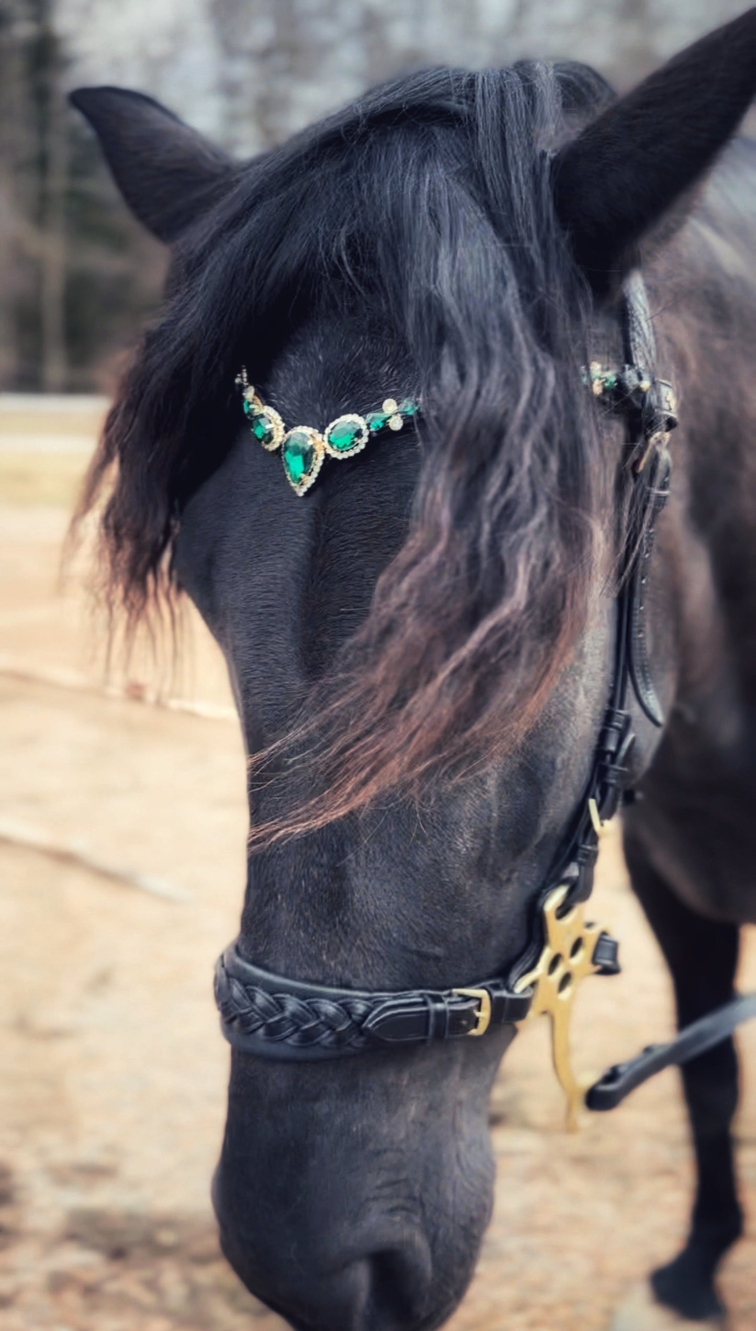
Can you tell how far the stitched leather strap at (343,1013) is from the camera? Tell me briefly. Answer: From the lens, the stitched leather strap at (343,1013) is about 975 millimeters away.
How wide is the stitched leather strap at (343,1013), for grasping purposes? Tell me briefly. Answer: To fit around the stitched leather strap at (343,1013), the fingers should spread 39 millimeters.
